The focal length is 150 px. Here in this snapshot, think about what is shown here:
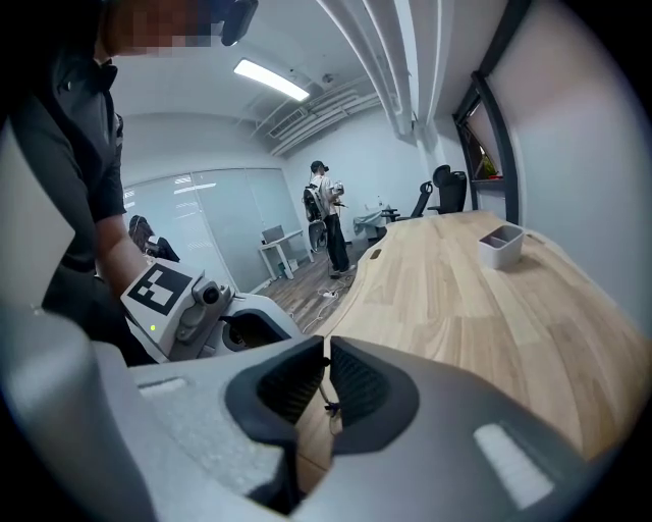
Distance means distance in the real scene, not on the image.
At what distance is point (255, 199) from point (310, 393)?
3.62 metres

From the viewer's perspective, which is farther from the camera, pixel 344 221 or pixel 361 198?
pixel 344 221

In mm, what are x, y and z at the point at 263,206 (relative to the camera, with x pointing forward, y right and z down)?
(3207, -1446, -1259)

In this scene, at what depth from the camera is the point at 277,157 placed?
352.2cm

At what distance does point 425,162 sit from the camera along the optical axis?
2133 millimetres

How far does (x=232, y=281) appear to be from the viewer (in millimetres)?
2536

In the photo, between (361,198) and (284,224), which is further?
(284,224)

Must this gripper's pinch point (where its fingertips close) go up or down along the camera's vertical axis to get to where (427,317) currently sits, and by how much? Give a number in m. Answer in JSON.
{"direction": "down", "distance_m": 0.060}

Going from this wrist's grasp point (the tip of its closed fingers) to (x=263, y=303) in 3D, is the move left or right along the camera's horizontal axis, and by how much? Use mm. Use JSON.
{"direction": "left", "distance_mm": 66}

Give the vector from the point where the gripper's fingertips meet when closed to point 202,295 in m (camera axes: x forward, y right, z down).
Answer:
(0.021, -0.118, -0.020)

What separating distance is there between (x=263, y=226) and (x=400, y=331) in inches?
135.25

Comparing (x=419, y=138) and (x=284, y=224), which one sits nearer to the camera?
(x=419, y=138)

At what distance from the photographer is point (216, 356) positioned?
0.11m

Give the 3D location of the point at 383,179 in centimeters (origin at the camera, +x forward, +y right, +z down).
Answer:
(290.0, 118.4, -173.2)

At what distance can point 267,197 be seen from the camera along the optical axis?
3306mm

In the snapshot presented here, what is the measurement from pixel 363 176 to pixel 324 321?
302.4cm

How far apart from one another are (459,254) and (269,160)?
425.9 centimetres

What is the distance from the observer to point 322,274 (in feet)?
8.98

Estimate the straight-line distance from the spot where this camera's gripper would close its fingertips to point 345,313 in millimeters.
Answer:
284

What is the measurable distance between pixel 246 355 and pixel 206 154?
3.52 meters

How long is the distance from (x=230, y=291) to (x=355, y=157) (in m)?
3.70

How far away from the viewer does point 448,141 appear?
1.34 meters

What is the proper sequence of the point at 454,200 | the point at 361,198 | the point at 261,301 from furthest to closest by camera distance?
the point at 361,198, the point at 454,200, the point at 261,301

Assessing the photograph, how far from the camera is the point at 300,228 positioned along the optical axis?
4250 millimetres

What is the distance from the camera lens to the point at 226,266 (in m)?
2.45

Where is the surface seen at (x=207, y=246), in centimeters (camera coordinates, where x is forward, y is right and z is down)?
(217.9, -200.9, -26.7)

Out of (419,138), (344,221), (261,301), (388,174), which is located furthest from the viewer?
(344,221)
